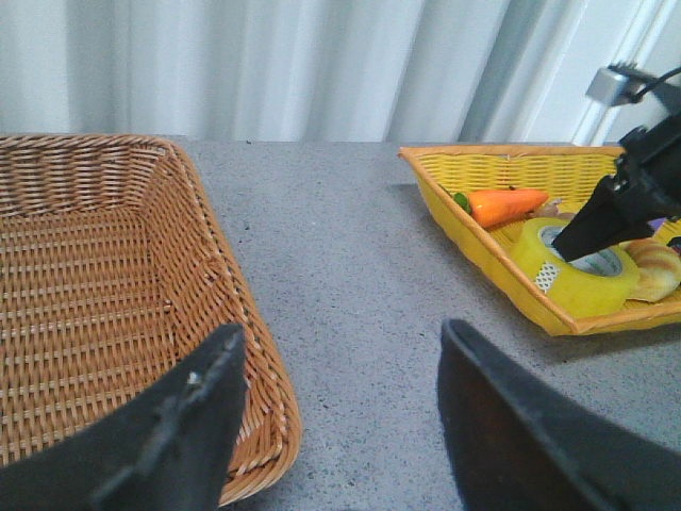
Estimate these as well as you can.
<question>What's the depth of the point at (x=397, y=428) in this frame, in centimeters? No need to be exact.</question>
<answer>Maybe 36 cm.</answer>
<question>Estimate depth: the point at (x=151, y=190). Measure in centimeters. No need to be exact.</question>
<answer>Roughly 46 cm from the viewpoint.</answer>
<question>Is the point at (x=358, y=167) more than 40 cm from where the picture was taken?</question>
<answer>Yes</answer>
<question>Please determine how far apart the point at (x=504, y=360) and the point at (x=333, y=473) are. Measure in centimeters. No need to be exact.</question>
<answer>Somewhere around 26 cm.</answer>
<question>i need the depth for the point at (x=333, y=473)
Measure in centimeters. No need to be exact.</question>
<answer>Roughly 32 cm.</answer>
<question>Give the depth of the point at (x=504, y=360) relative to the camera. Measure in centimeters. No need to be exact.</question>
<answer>Estimated at 9 cm.</answer>
